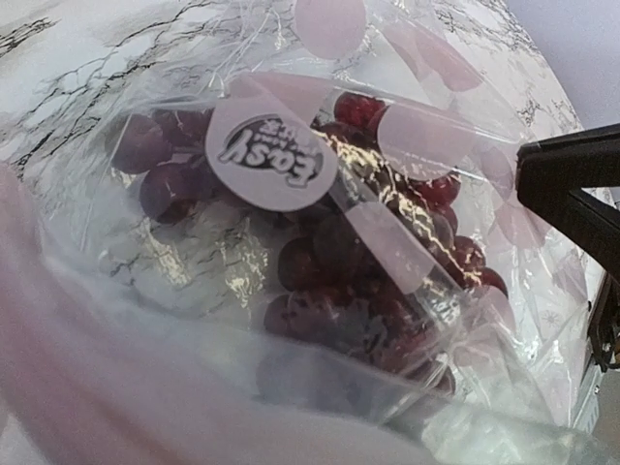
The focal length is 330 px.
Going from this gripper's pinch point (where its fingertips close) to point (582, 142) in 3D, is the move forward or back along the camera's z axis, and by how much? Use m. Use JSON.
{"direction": "back", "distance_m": 0.027}

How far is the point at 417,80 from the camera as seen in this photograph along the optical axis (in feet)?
0.65

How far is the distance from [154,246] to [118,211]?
2.1 cm

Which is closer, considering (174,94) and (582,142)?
(582,142)

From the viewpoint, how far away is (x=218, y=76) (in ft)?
0.46

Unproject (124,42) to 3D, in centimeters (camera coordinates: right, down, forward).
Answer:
(-9.6, -9.9, 12.4)

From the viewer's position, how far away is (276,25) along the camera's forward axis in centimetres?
16.2

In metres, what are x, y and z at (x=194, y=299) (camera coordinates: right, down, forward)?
(-0.044, 0.022, 0.112)

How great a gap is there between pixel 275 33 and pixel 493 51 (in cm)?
25.2

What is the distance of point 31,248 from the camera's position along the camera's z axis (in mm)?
94

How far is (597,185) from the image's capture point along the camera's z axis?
6.4 cm

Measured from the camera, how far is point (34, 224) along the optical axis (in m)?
0.10

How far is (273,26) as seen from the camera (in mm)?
161

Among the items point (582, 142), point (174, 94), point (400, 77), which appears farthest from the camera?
point (400, 77)

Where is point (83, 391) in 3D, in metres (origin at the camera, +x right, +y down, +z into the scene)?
(-0.081, 0.053, 0.085)

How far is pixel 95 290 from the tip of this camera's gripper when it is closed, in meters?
0.09

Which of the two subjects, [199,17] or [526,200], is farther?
[199,17]

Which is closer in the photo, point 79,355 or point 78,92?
point 79,355

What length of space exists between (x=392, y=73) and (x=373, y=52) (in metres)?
0.02

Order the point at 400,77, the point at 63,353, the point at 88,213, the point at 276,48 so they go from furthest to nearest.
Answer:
the point at 400,77 → the point at 276,48 → the point at 88,213 → the point at 63,353

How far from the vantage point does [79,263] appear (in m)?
0.10

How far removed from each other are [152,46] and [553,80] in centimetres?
49.2

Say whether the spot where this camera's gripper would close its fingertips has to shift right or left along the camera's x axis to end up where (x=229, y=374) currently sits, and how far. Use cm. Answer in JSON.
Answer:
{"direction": "left", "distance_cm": 3.1}

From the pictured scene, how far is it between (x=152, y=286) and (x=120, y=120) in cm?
7.3

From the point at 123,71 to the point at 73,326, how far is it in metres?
0.12

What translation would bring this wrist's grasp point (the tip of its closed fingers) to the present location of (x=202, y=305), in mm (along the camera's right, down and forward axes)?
(-42, -29, 18)

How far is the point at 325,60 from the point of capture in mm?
170
